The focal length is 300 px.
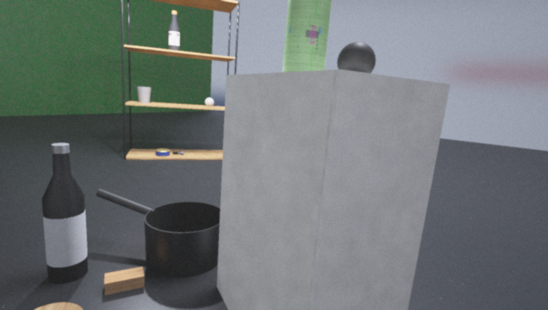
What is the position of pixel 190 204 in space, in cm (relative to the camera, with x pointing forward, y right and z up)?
(87.5, -24.0, -14.3)

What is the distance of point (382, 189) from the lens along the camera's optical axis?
366 millimetres

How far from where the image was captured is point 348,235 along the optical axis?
35.6cm

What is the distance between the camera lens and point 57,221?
628mm

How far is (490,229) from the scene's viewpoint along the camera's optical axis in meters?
1.14

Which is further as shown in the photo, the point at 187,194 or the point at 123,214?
the point at 187,194

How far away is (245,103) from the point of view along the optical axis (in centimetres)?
51.0

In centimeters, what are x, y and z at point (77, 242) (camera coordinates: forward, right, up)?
(66.0, -42.8, -19.1)

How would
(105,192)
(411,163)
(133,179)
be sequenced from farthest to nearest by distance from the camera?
(133,179), (105,192), (411,163)

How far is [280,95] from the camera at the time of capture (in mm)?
402

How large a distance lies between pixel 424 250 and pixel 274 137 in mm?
767

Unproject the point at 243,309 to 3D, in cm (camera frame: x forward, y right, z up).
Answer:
(54.4, -5.5, -27.8)

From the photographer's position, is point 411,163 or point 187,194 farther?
point 187,194

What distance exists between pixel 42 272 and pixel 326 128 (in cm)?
75.3

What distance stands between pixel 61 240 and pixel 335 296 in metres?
0.59

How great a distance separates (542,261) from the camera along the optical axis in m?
0.93

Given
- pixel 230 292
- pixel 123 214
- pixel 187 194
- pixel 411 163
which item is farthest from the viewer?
pixel 187 194

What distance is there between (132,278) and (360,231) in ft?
1.74

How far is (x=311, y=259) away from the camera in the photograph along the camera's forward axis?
0.35m

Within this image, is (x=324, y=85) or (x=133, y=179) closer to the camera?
(x=324, y=85)

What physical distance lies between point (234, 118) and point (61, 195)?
400mm

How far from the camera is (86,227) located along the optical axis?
918 millimetres

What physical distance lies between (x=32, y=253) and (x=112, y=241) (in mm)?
178
